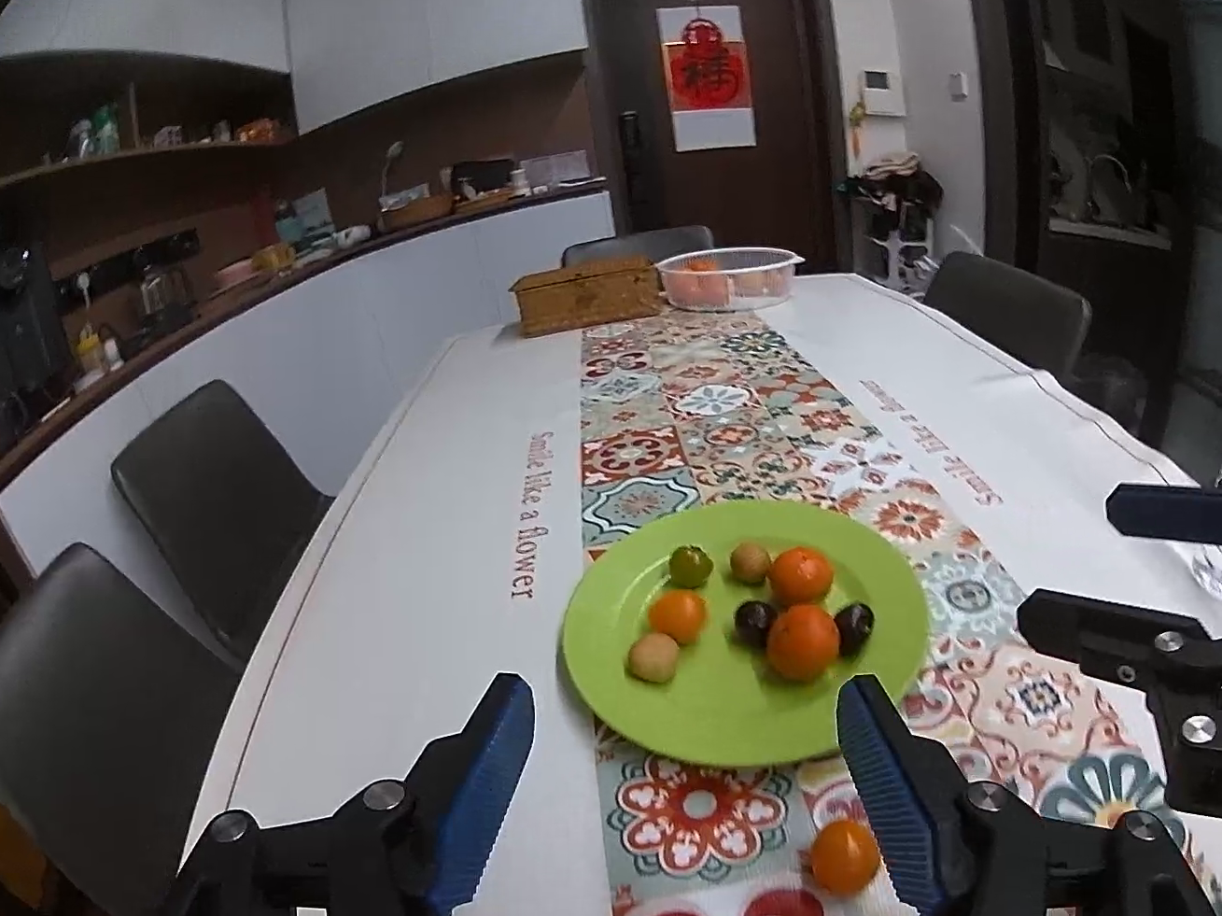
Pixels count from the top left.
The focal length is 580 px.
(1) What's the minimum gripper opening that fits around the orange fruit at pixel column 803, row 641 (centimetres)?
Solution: roughly 3.7 centimetres
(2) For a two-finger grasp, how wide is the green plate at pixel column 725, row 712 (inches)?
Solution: About 8.4 inches, judging by the image.
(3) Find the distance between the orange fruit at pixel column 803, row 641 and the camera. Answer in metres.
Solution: Roughly 0.291 metres.
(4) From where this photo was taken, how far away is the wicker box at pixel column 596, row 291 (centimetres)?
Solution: I'd say 93.2 centimetres.
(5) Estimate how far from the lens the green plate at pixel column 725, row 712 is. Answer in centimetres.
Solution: 29.3 centimetres, roughly.
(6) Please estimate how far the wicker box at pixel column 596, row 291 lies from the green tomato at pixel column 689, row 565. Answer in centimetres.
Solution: About 73.6 centimetres, straight-line.
